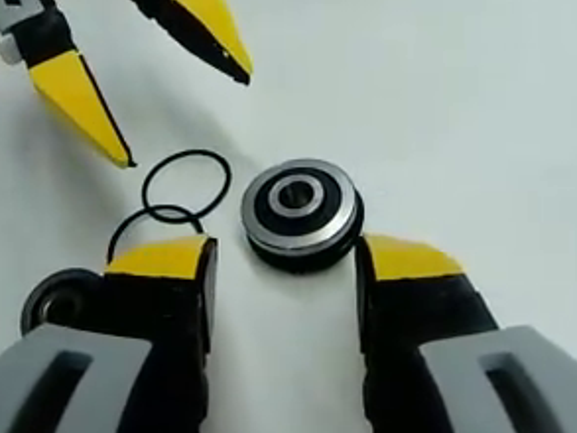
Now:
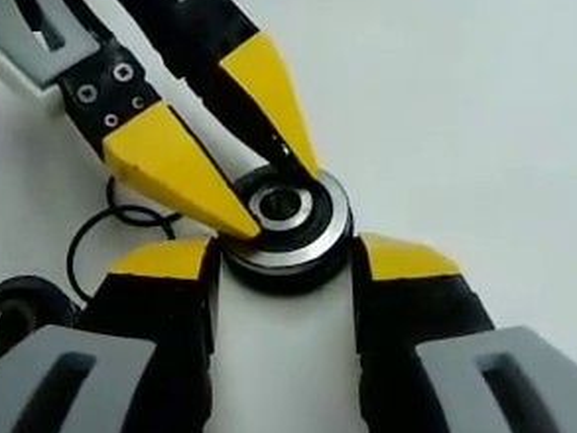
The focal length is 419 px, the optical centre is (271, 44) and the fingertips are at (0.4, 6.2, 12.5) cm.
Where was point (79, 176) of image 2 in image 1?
[115, 178]
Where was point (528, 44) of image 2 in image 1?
[528, 42]
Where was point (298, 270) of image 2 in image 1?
[313, 251]
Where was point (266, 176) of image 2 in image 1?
[286, 170]
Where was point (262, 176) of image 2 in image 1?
[283, 170]
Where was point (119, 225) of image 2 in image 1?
[152, 223]
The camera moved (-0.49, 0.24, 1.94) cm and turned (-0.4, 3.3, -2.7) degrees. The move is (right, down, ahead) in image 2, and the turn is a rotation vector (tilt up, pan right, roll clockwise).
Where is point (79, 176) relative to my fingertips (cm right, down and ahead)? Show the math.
Same point in image 1: (115, 178)
Lens distortion: too large to triangulate
Estimated depth ≈ 16.6 cm
Right of the camera ≈ -8.6 cm
Down from the camera ≈ 5.9 cm
From the fingertips = (right, down, depth) - fingertips = (-8.6, 5.9, 16.6) - (0.4, 6.2, 12.5) = (-9.0, -0.3, 4.1) cm
Is that point where the fingertips would close? no
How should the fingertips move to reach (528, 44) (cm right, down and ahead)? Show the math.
Same point in image 1: (528, 42)
Lens distortion: large, but it mostly cancels out here
Without the rotation = (528, 42) rotated by (0.4, -3.3, 2.7) degrees = (496, 50)
Disparity in x = 496 - 528 = -32 px
Pixels from centre = 496 - 271 = 225 px
Depth = (focal length × move right - pixels from centre × move ahead) / disparity = (419 × (-0.49) - 225 × 1.94) / (-32) = (-205.31 - 436.5) / (-32) = -641.81 / (-32) = 20.1 cm
Right of the camera ≈ 14.3 cm
Down from the camera ≈ 0.0 cm
From the fingertips = (right, down, depth) - fingertips = (14.3, 0.0, 20.1) - (0.4, 6.2, 12.5) = (13.9, -6.2, 7.6) cm
Is that point where the fingertips would close? no
